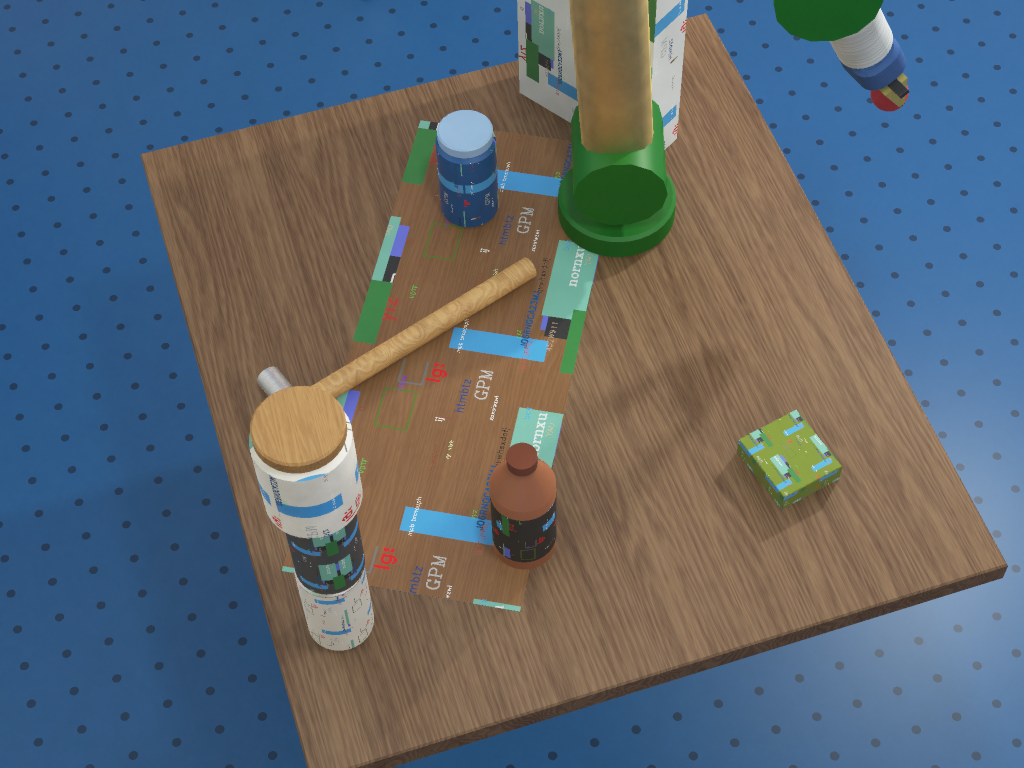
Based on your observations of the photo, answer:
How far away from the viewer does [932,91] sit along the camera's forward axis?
3.03 meters

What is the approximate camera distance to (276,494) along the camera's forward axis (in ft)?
4.93

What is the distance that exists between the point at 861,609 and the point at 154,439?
1259 millimetres

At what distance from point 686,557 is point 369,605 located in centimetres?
32.8

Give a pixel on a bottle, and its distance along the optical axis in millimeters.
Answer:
(523, 508), 1717 millimeters

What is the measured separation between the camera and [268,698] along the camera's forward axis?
242.9 cm

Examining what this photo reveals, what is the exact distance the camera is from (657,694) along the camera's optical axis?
7.942 ft

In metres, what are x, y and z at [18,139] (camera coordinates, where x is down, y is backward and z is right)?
(-0.412, -3.015, -0.832)

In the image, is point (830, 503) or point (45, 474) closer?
point (830, 503)

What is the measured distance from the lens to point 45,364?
9.026ft

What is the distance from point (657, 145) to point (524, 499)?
0.47 metres

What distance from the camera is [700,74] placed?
7.204ft

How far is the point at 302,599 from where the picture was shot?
1705 mm

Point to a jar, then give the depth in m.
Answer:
[467, 168], 1.975 m

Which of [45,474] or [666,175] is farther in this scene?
[45,474]

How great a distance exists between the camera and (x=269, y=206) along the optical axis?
2.09 meters

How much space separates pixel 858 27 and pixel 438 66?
146.2 centimetres

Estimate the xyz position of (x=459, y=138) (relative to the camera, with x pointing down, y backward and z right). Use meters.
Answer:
(-0.269, -1.964, -0.058)

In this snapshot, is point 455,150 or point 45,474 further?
point 45,474
